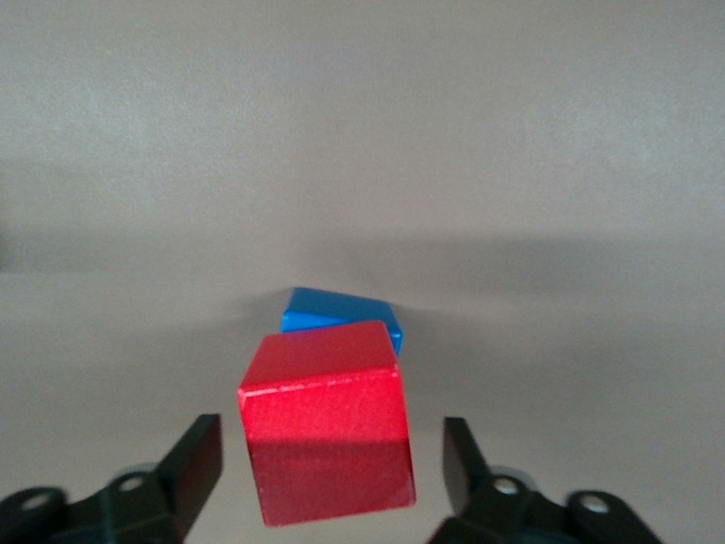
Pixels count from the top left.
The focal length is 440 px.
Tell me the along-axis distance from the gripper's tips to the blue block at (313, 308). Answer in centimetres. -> 2.7 centimetres.
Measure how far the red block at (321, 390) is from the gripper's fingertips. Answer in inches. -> 1.8 inches.
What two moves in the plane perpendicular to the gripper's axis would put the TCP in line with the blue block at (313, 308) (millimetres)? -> Left by 11 millimetres, up by 42 millimetres.
